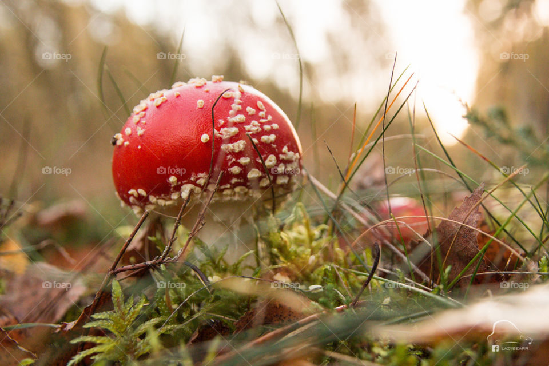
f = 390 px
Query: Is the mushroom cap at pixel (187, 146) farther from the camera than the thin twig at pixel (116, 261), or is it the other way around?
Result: The mushroom cap is more distant.
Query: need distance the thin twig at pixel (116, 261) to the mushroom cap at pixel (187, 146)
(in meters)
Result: It comes to 0.052 meters.
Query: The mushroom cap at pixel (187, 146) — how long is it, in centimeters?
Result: It's 7.4 centimeters long.
